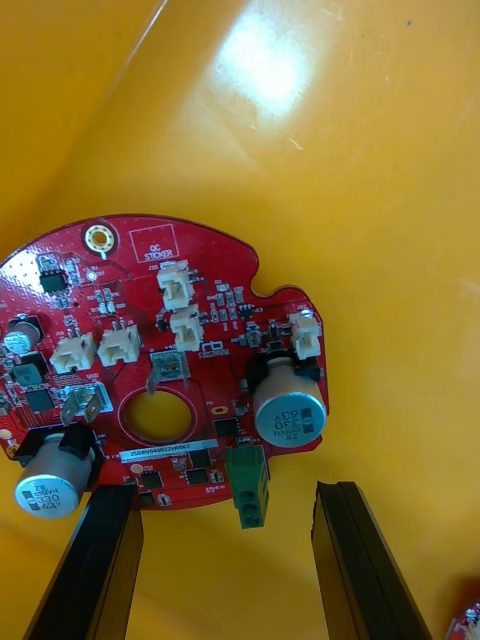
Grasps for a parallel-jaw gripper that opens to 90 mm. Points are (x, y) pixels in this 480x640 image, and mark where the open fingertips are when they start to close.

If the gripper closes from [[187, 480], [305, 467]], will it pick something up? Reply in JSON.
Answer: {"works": true}

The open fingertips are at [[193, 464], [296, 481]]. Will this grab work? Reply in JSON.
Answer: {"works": true}

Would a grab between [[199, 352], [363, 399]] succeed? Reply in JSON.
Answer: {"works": true}

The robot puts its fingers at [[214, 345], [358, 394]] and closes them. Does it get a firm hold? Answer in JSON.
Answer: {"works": true}

